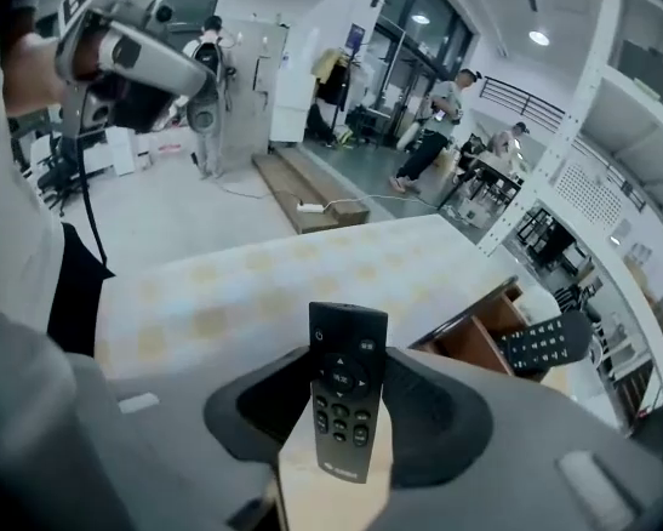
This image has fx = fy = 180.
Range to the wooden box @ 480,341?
0.139 m

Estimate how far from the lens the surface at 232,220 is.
1.429 m

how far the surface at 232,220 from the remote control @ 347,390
1.637 m

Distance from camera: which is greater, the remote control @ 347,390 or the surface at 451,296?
The surface at 451,296

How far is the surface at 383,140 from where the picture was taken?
3.543 m

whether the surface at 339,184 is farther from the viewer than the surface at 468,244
Yes

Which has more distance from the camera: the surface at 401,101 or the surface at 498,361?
The surface at 401,101

